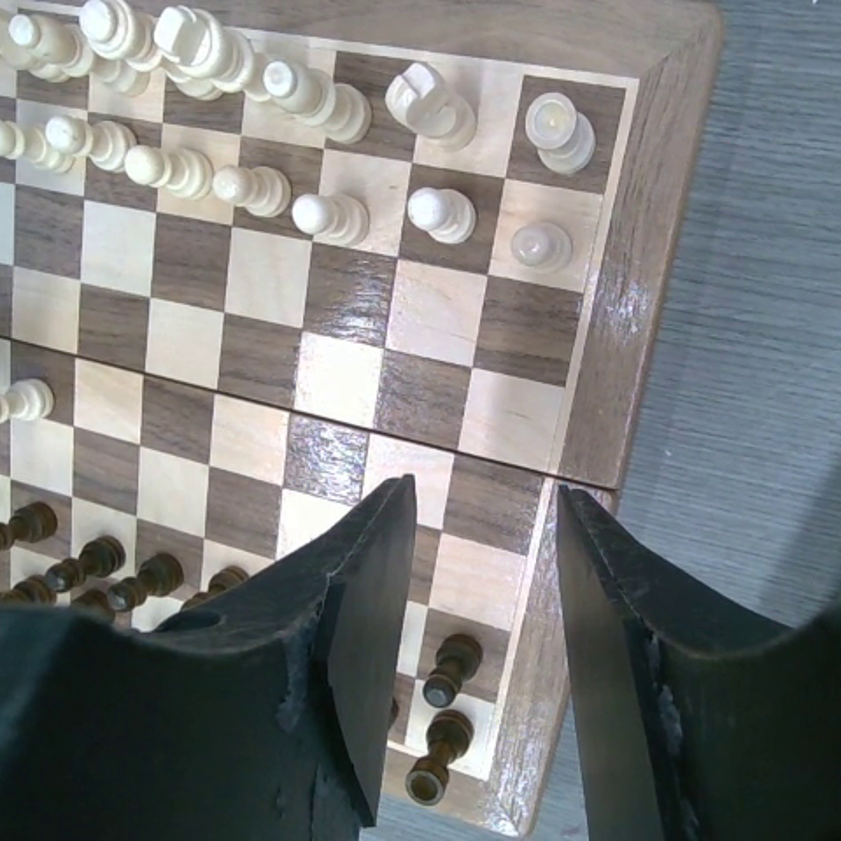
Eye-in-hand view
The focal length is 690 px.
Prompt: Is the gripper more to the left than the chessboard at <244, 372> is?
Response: no

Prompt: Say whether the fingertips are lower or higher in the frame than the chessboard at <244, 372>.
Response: lower

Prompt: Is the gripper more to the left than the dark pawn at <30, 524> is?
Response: no

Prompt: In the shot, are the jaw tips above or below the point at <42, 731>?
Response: above

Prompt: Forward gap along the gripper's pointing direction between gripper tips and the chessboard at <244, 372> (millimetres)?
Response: 85

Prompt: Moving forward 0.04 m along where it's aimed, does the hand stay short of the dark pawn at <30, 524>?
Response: yes

